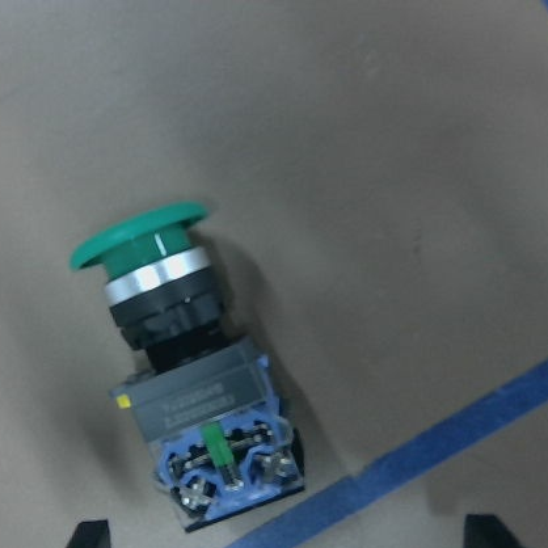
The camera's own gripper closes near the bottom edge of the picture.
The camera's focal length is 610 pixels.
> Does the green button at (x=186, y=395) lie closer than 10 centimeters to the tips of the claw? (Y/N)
Y.
